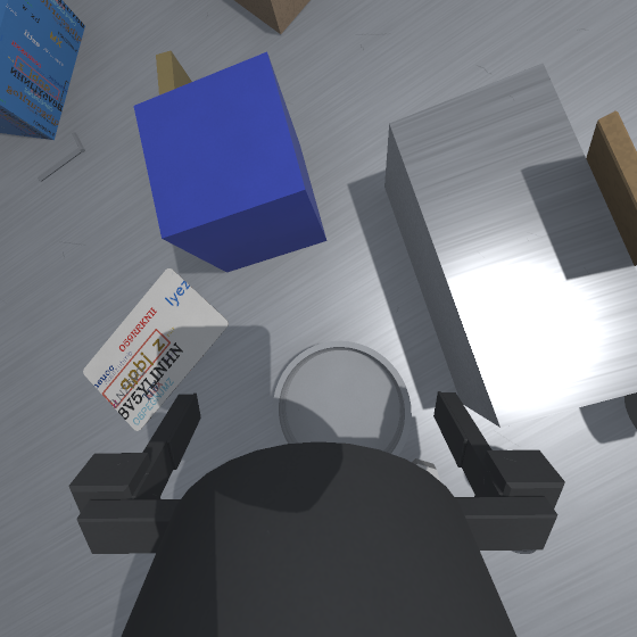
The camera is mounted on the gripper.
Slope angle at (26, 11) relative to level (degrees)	90
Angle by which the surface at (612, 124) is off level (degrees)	26
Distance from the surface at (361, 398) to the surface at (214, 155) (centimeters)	13
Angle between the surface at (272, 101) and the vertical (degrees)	90
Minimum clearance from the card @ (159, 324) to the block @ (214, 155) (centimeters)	2
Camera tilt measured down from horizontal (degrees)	79
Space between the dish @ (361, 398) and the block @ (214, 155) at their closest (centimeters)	6
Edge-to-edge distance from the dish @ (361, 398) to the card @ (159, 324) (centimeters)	5
